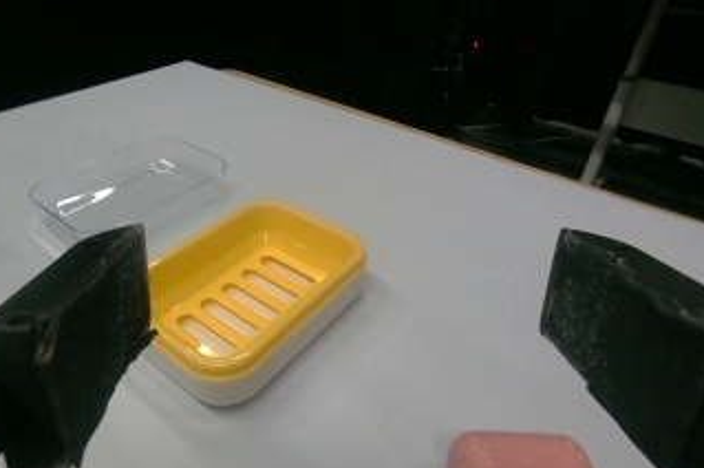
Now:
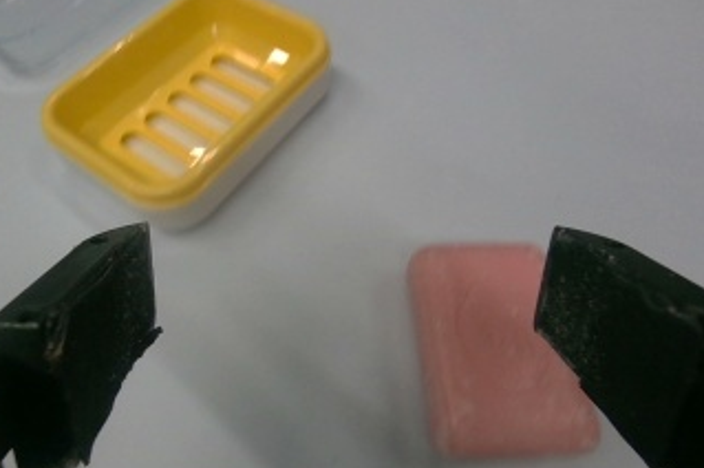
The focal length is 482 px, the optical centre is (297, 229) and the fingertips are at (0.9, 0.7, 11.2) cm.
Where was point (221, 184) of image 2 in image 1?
[268, 365]
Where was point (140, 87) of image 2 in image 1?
[198, 277]
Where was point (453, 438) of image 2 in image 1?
out of view
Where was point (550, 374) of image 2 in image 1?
out of view
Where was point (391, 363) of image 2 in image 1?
out of view
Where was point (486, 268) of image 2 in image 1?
[528, 455]
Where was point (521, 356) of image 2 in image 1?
out of view
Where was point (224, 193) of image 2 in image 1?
[269, 374]
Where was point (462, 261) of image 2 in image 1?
[503, 447]
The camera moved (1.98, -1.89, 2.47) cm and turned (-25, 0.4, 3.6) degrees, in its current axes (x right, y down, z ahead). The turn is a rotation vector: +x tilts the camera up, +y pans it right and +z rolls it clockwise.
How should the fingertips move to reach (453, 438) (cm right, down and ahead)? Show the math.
Same point in image 1: out of view, so can't triangulate
Estimated depth ≈ 15.5 cm
Right of the camera = (x − centre x) × depth / focal length = (453 − 297) × 15.5 / 482 = 5.0 cm
Down from the camera = (y − centre y) × depth / focal length = (438 − 229) × 15.5 / 482 = 6.7 cm
Offset = (right, down, depth) − fingertips = (5.0, 6.7, 15.5) − (0.9, 0.7, 11.2) = (4.1, 6.0, 4.3) cm
Between the fingers? no
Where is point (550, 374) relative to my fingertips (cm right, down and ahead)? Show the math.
Same point in image 1: out of view, so can't triangulate
Estimated depth ≈ 15.9 cm
Right of the camera = (x − centre x) × depth / focal length = (550 − 297) × 15.9 / 482 = 8.3 cm
Down from the camera = (y − centre y) × depth / focal length = (374 − 229) × 15.9 / 482 = 4.8 cm
Offset = (right, down, depth) − fingertips = (8.3, 4.8, 15.9) − (0.9, 0.7, 11.2) = (7.4, 4.1, 4.7) cm
Between the fingers? no
